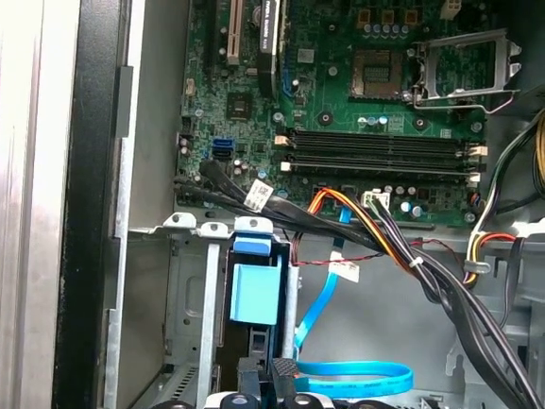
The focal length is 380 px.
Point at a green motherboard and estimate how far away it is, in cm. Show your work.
Pixel: (347, 63)
Opposite edges: (183, 94), (484, 116)
Size in the image = √((484 - 183)² + (116 - 94)²) = 302 px
Real size ≈ 24.2 cm
Distance from the camera = focal length × real size / size in the image = 380 × 24.2 / 302 = 30.5 cm
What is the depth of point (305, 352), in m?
0.325
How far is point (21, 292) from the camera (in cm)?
35.3
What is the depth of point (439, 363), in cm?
31.3
